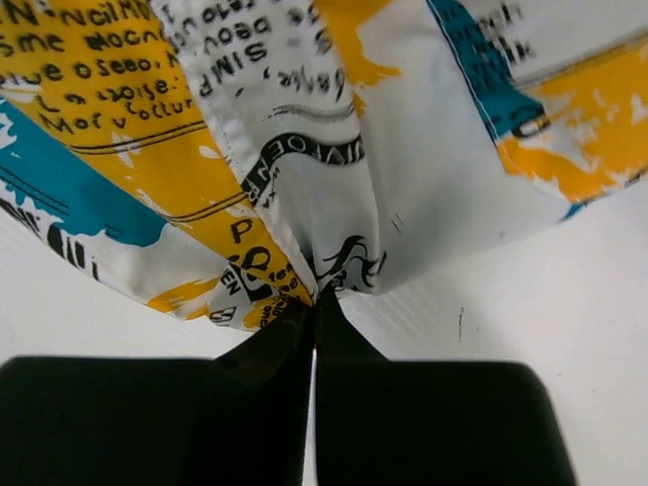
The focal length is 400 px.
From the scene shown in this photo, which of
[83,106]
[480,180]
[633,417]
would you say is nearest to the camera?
[83,106]

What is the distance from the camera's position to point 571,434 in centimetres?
19.7

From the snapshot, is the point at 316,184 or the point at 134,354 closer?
the point at 316,184

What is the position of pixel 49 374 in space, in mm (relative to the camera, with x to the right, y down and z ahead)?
(-24, 11, 33)

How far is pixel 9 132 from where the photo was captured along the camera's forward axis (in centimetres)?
11.3

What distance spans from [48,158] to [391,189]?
0.347 feet

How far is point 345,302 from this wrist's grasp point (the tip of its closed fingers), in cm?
1.6

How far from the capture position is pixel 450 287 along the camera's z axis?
16.0 cm

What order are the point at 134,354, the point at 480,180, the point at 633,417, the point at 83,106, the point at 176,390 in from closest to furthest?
the point at 176,390 → the point at 83,106 → the point at 480,180 → the point at 134,354 → the point at 633,417

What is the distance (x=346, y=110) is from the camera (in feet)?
0.410

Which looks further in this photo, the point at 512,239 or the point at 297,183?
the point at 512,239

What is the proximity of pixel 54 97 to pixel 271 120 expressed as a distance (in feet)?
0.198

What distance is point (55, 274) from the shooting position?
14.9 centimetres

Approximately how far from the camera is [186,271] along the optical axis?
12.8 centimetres

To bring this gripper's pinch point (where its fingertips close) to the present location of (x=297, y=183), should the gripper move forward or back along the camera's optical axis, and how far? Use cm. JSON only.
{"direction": "back", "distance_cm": 2.2}

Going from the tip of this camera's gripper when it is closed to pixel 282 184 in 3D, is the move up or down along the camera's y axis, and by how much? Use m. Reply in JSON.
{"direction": "up", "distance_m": 0.037}

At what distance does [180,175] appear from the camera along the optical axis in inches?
4.76

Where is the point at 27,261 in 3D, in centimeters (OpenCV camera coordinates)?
(-11.4, 0.8, 14.6)

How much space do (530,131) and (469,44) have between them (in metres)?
0.034

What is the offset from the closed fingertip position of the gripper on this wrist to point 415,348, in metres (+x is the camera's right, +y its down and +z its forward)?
(0.041, 0.028, 0.021)

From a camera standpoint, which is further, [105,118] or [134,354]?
[134,354]

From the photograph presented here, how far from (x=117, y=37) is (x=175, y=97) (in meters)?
0.021

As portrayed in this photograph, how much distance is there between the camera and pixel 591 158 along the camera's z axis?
131 millimetres

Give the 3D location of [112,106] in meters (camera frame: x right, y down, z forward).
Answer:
(-0.063, -0.038, 0.113)

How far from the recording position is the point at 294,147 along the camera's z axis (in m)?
0.126

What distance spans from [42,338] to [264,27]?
14.8 centimetres
